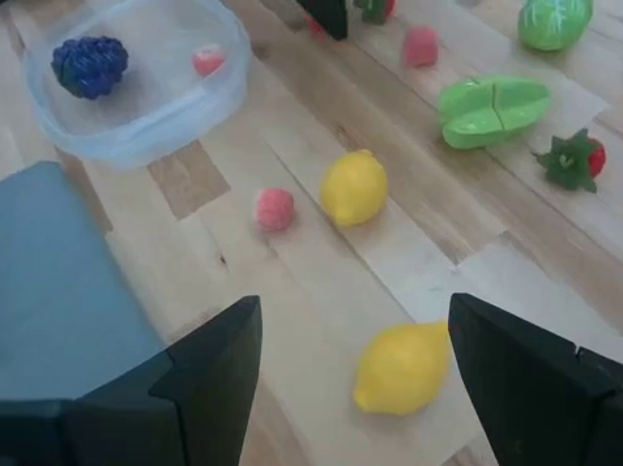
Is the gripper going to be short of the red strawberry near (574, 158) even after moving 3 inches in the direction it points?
Yes.
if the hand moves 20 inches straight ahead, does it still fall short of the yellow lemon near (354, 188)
No.
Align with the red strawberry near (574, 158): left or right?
Aligning the TCP with the red strawberry near (574, 158) requires a shift to the right.
